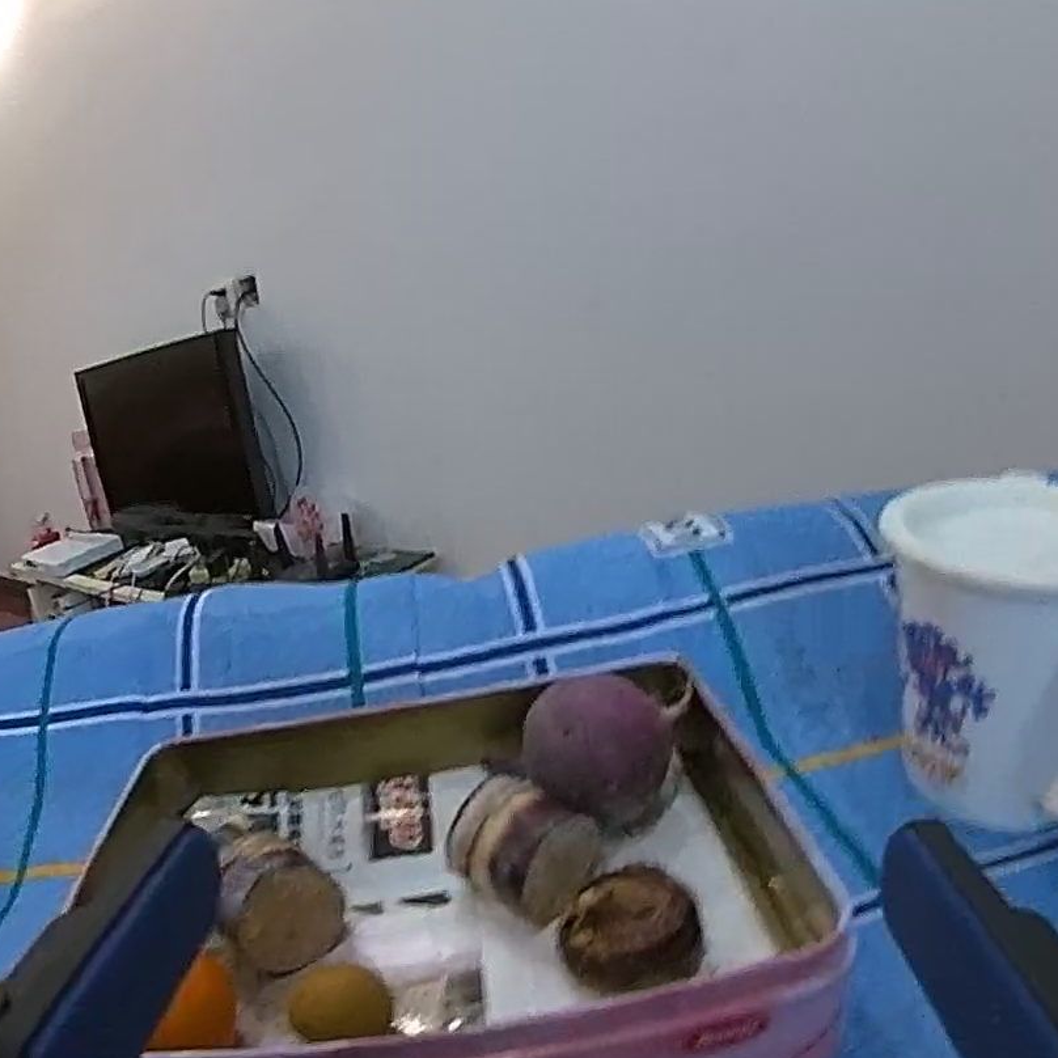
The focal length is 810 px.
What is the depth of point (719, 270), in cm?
113.5
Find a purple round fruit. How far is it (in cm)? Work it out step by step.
Pixel: (601, 740)
Edge pixels: (529, 711), (670, 776)
Size in pixels = √((670 − 529)² + (776 − 711)²) = 155 px
Physical size ≈ 5.0 cm
Distance = focal length × physical size / size in pixels = 810 × 5.0 / 155 = 26.1 cm
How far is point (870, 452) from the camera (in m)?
1.117
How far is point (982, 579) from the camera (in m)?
0.196
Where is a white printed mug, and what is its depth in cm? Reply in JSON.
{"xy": [1023, 580], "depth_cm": 19.0}
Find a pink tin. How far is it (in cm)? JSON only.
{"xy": [747, 1029], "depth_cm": 14.8}
